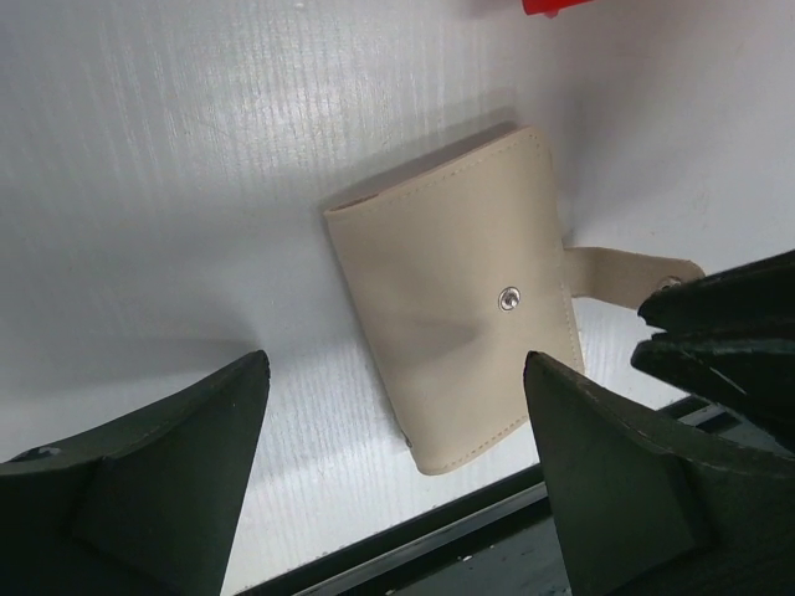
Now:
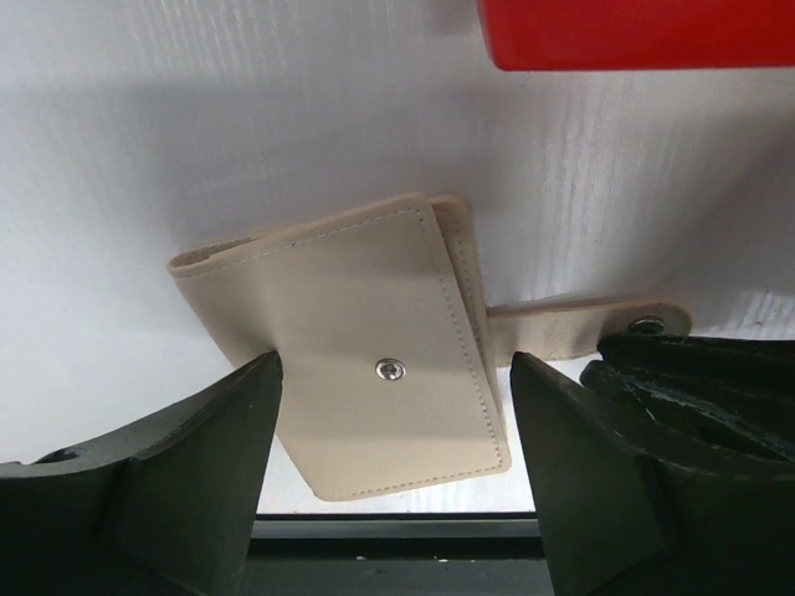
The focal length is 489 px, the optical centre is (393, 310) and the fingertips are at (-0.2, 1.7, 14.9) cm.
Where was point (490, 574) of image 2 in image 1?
[508, 556]
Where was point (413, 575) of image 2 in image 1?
[442, 590]
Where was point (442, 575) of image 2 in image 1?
[467, 576]
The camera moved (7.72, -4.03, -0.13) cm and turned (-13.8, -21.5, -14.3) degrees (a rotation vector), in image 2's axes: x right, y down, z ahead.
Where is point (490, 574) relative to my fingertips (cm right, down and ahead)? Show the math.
Same point in image 1: (508, 556)
Lens distortion: small
Corrected for the turn = (508, 556) rotated by (13.8, 21.5, 14.3) degrees = (648, 490)
Disparity in x = 648 - 490 = 158 px
Pixels from centre = 648 - 393 = 255 px
Depth = (focal length · move right - pixels from centre · move ahead) / disparity = (489 · 7.72 - 255 · (-0.13)) / 158 = (3775.08 - (-33.15)) / 158 = 3808.23 / 158 = 24.1 cm
Right of the camera = (x - centre x) · depth / focal length = (490 - 393) · 24.1 / 489 = 4.8 cm
Down from the camera = (y - centre y) · depth / focal length = (574 - 310) · 24.1 / 489 = 13.0 cm
Offset = (right, down, depth) - fingertips = (4.8, 13.0, 24.1) - (-0.2, 1.7, 14.9) = (5.0, 11.3, 9.2) cm
Between the fingers? no
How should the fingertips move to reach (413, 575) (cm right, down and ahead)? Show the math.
Same point in image 1: (442, 590)
Lens distortion: small
Corrected for the turn = (442, 590) rotated by (13.8, 21.5, 14.3) degrees = (568, 492)
Disparity in x = 568 - 413 = 155 px
Pixels from centre = 568 - 393 = 175 px
Depth = (focal length · move right - pixels from centre · move ahead) / disparity = (489 · 7.72 - 175 · (-0.13)) / 155 = (3775.08 - (-22.75)) / 155 = 3797.83 / 155 = 24.5 cm
Right of the camera = (x - centre x) · depth / focal length = (413 - 393) · 24.5 / 489 = 1.0 cm
Down from the camera = (y - centre y) · depth / focal length = (575 - 310) · 24.5 / 489 = 13.3 cm
Offset = (right, down, depth) - fingertips = (1.0, 13.3, 24.5) - (-0.2, 1.7, 14.9) = (1.2, 11.6, 9.6) cm
Between the fingers? no
